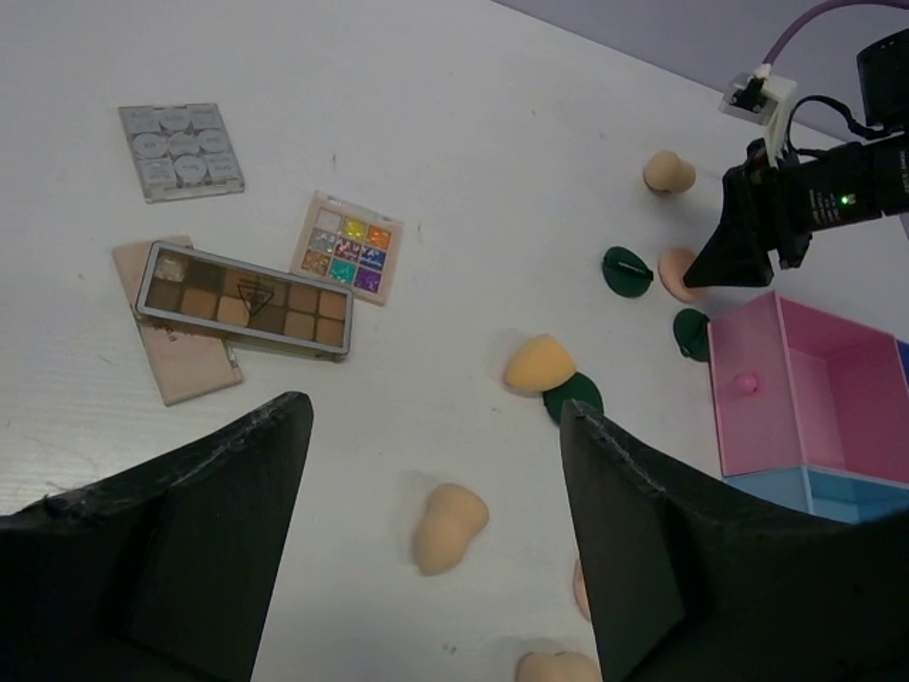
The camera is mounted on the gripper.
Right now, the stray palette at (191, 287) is 252mm from the gripper tips.
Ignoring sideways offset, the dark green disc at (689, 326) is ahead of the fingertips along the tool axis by 269mm.
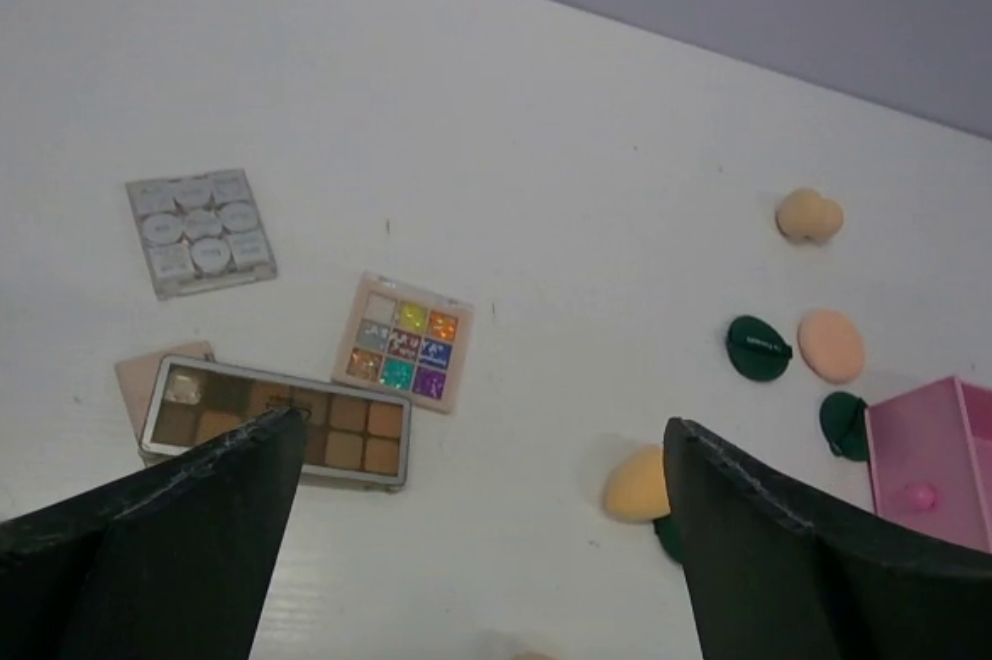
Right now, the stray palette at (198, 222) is 295mm from the gripper tips.
